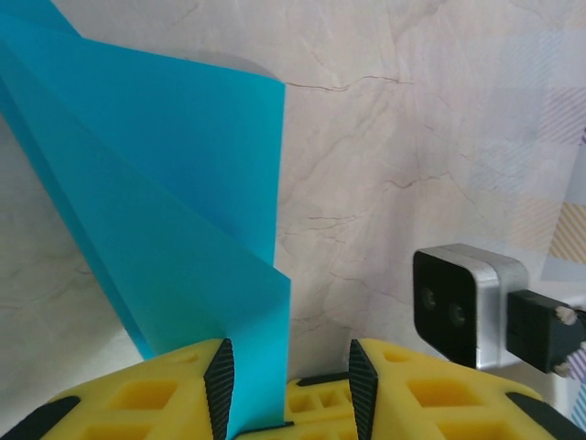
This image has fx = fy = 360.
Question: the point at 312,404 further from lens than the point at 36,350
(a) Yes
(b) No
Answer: a

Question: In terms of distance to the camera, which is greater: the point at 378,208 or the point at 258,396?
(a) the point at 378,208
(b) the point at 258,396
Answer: a

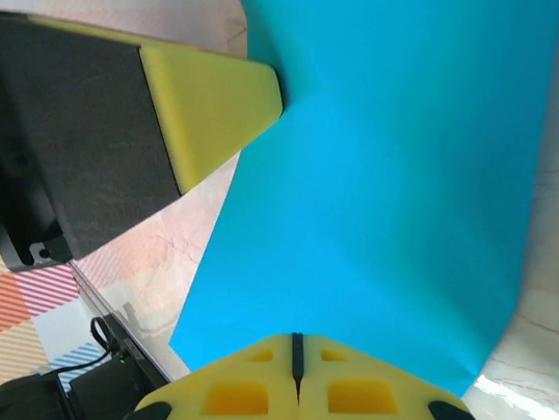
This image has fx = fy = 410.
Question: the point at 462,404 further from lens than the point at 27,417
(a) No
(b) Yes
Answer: a

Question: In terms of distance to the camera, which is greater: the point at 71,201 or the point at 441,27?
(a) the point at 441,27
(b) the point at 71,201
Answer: b

